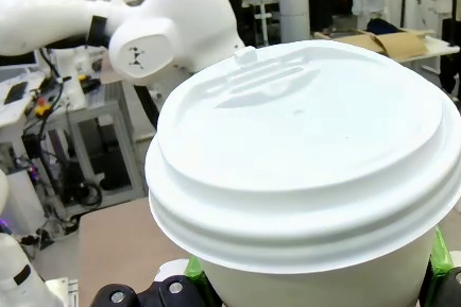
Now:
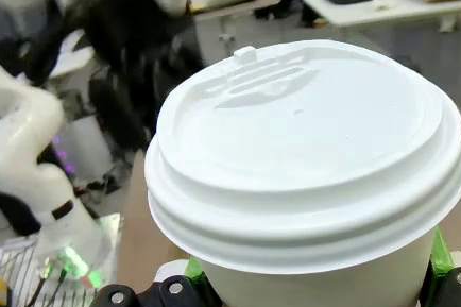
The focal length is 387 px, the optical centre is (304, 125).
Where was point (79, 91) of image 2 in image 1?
[11, 145]
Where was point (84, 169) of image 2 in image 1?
[18, 224]
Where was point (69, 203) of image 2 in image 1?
[27, 269]
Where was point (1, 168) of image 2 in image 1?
out of view
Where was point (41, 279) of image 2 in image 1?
out of view
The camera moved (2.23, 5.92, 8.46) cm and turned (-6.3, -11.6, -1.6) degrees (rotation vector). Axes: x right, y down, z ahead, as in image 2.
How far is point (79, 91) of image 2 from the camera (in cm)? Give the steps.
Match in image 1: (11, 145)
Lens distortion: too large to triangulate
Depth ≈ 214.4 cm
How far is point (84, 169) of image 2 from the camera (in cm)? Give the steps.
Match in image 1: (18, 224)
Lens distortion: too large to triangulate
Depth ≈ 216.9 cm
